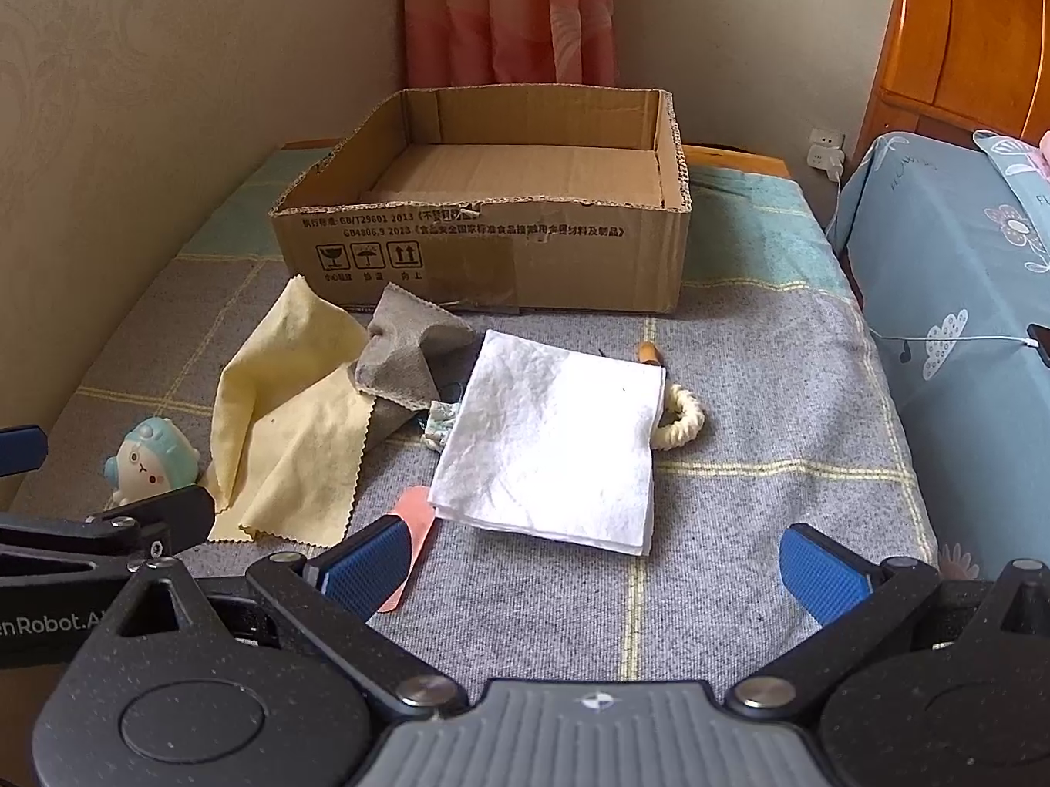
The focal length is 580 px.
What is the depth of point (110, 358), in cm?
31.8
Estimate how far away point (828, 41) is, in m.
1.053
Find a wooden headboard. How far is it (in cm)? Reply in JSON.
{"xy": [1017, 31], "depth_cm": 79.4}
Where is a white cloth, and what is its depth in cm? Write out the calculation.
Location: (546, 452)
Edge pixels: (455, 422), (650, 465)
Apparent size = sqrt((650 - 455)^2 + (465 - 422)^2) = 200 px
True size ≈ 9.0 cm
Distance from the camera = focal length * true size / apparent size = 580 * 9.0 / 200 = 26.1 cm
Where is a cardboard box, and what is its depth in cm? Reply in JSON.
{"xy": [563, 209], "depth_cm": 30.0}
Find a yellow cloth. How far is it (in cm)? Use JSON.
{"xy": [289, 424], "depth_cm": 26.5}
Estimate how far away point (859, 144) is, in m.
1.119
